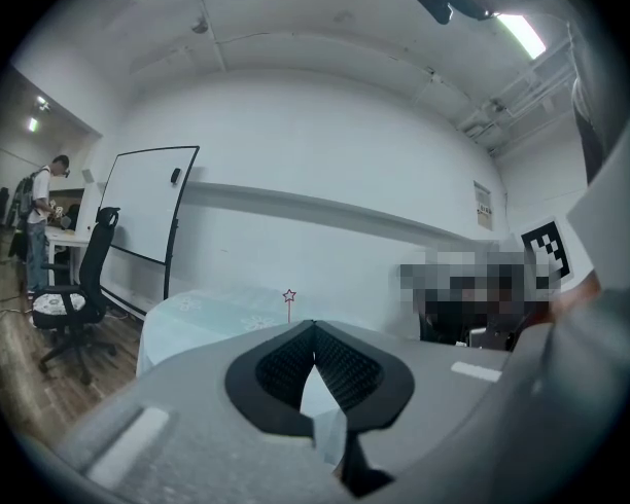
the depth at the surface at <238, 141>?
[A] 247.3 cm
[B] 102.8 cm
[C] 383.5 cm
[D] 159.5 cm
B

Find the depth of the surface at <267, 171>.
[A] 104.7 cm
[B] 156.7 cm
A

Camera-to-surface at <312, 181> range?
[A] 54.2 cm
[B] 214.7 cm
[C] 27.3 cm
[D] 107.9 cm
D

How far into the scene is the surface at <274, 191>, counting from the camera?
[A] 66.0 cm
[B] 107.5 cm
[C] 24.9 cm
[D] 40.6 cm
B

